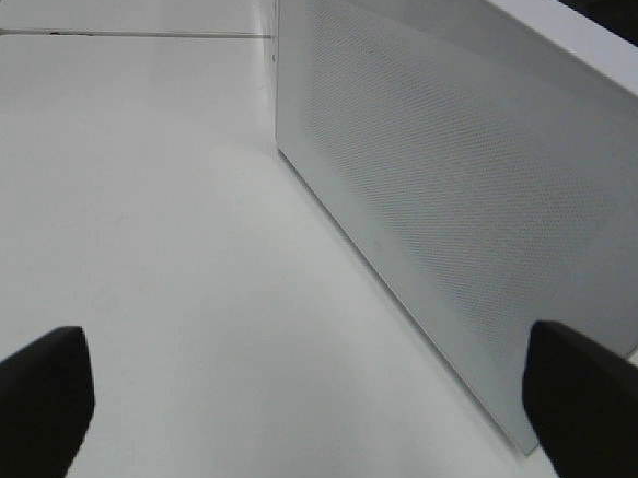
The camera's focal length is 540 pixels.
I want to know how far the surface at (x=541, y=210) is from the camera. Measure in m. Maybe 0.269 m.
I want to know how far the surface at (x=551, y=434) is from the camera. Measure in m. Maybe 0.113 m.
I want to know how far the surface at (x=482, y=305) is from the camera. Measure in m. Maybe 0.340 m.
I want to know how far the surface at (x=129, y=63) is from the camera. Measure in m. Maybe 0.632 m.
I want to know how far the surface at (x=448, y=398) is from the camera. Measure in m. Maybe 0.394 m.
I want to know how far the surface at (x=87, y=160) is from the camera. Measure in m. Maybe 0.524 m.
